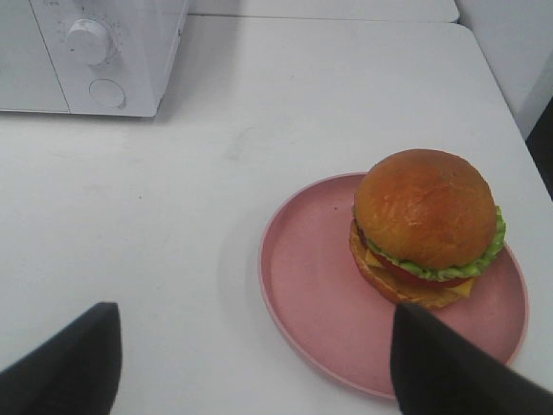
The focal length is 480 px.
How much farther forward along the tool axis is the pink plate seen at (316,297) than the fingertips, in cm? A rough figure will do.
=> 24cm from the fingertips.
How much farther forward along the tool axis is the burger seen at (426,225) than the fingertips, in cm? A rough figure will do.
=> 20cm from the fingertips.
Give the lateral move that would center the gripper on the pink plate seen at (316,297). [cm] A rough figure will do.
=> 5cm to the right.
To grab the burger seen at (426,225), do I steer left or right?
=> Right.
